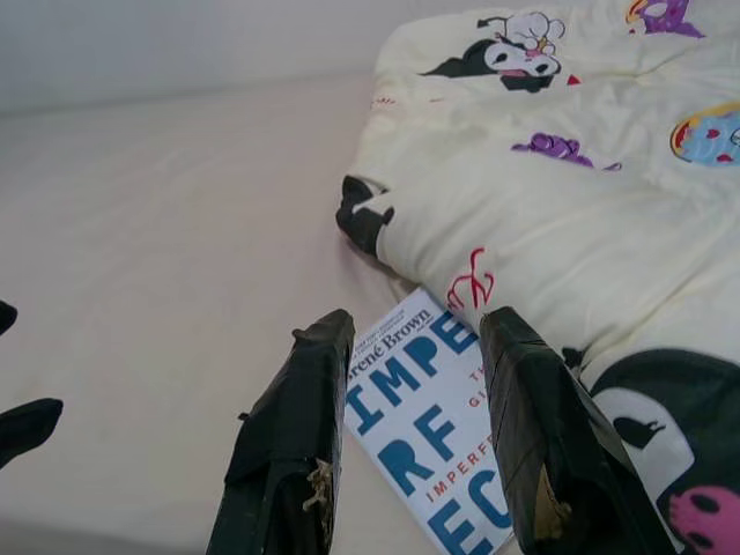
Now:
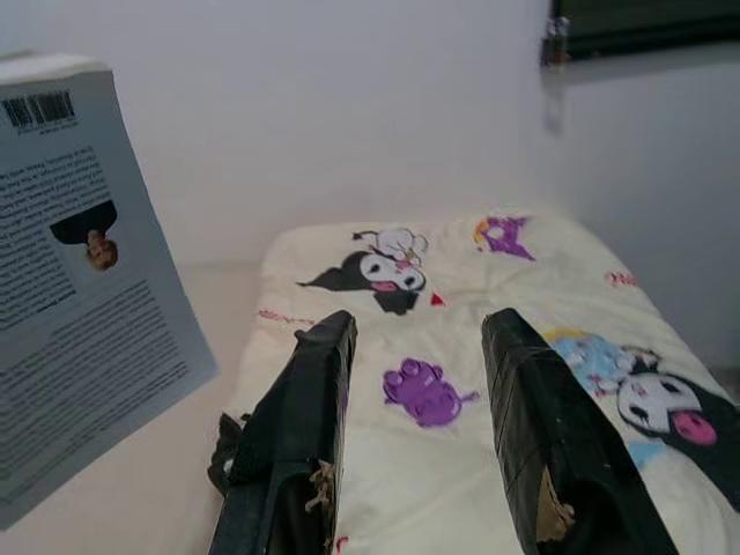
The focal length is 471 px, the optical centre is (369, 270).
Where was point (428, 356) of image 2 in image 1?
[562, 132]
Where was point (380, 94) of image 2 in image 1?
out of view
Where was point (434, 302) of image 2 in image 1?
[571, 82]
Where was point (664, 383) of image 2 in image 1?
out of view
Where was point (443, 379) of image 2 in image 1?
[579, 153]
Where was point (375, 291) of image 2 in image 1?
[502, 75]
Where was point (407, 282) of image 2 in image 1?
[539, 69]
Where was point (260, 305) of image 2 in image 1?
[376, 96]
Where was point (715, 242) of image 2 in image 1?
out of view
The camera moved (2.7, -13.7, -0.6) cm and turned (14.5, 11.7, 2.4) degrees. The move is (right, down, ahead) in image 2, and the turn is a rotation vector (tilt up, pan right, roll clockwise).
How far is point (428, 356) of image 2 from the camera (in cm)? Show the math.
Same point in image 1: (562, 132)
Lens distortion: small
Without the rotation = (562, 132) rotated by (-14.5, -11.7, -2.4) degrees = (448, 254)
Parallax in y = 254 − 356 = -102 px
Pixels from centre = 254 − 270 = -16 px
Depth = (focal length × move down − pixels from centre × move ahead) ÷ parallax = (471 × (-13.7) − (-16) × (-0.6)) ÷ (-102) = (-6452.7 − 9.6) ÷ (-102) = -6462.3 ÷ (-102) = 63.4 cm
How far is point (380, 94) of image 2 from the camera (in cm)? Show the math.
Same point in image 1: out of view, so can't triangulate
Estimated depth ≈ 82.9 cm
